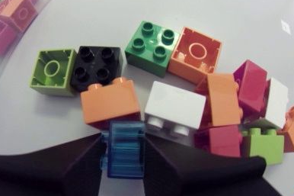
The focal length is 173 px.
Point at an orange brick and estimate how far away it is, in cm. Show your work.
Location: (110, 102)
Endpoints: (82, 112), (137, 97)
Span in the image = sqrt((137 - 82)^2 + (112 - 97)^2) = 57 px
Actual span ≈ 3.2 cm
Distance = focal length * actual span / span in the image = 173 * 3.2 / 57 = 9.7 cm
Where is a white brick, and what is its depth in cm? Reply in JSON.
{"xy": [174, 107], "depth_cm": 9.0}
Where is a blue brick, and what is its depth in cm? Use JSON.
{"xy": [125, 145], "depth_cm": 8.6}
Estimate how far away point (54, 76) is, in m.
0.118
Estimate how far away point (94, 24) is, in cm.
15.4
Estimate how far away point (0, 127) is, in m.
0.134
